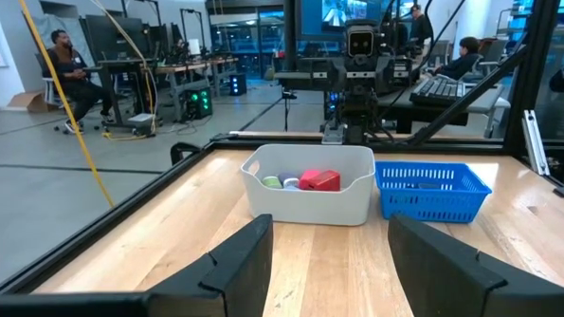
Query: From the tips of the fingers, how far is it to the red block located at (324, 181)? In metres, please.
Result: 0.377 metres.
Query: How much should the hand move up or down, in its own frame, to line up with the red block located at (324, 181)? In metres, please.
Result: 0.127 metres down.
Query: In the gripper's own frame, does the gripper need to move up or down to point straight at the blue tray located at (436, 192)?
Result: Down.
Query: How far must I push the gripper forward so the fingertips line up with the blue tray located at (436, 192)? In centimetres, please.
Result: 28.8 centimetres.
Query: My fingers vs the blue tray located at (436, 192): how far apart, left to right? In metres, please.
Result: 0.174 metres right.
